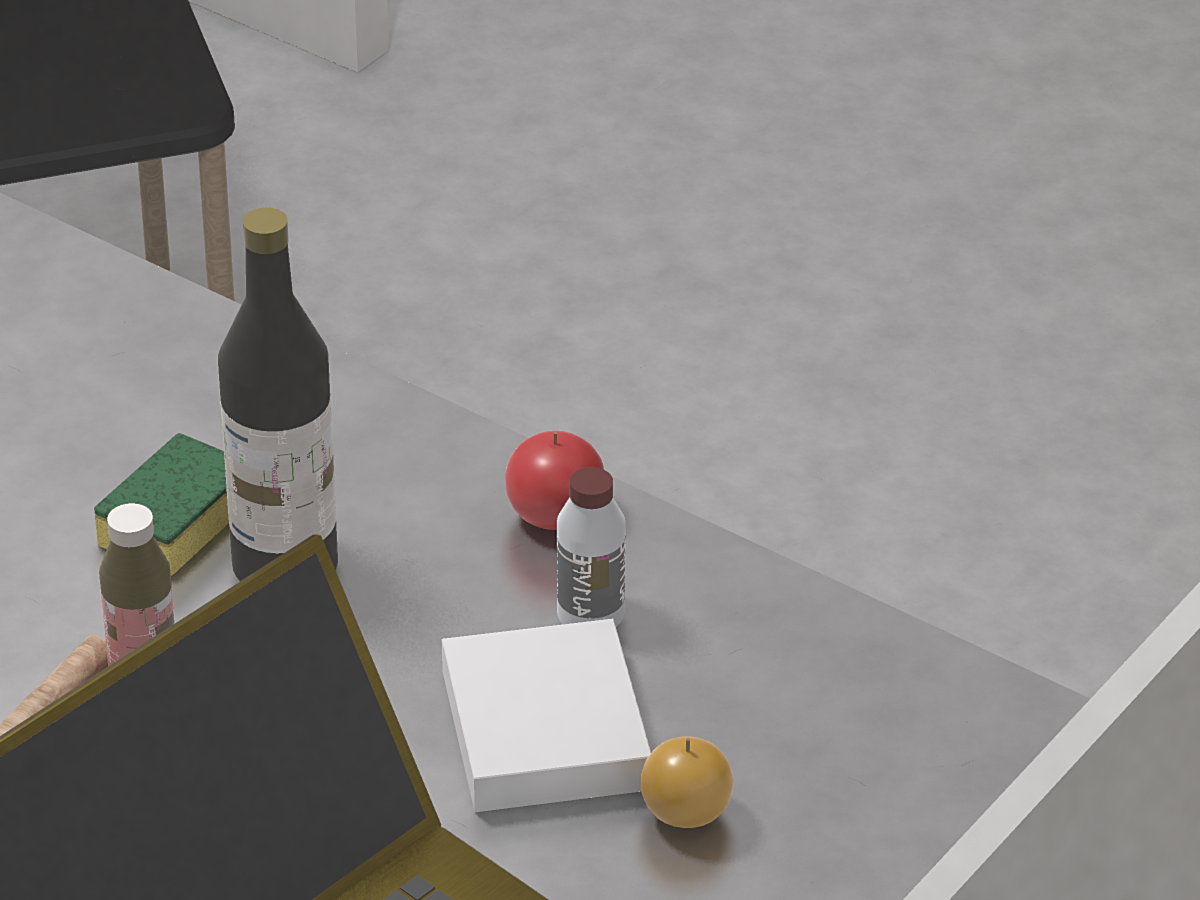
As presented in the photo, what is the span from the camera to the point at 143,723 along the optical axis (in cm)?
251.0

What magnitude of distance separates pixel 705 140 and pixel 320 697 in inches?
93.90

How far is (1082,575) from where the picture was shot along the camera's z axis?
4.274 m

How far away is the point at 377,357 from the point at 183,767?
2055 millimetres

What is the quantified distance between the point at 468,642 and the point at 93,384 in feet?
1.443

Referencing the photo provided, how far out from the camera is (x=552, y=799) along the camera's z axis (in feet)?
8.828

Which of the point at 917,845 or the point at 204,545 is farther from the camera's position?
the point at 204,545

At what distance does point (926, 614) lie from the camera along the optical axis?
4.224 metres

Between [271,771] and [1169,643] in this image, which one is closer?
[1169,643]

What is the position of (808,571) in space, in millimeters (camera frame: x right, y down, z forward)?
(149, 87, 2879)

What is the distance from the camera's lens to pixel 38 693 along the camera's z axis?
2.738 metres

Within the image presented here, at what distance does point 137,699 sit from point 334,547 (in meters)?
0.380

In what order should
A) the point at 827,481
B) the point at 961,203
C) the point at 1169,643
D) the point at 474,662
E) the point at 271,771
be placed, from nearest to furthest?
1. the point at 1169,643
2. the point at 271,771
3. the point at 474,662
4. the point at 827,481
5. the point at 961,203

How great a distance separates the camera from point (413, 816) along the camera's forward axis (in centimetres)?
264.6

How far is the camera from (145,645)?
98.98 inches

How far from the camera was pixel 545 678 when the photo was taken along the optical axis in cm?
274.2

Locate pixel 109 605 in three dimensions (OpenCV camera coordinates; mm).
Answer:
(-331, 105, 2714)
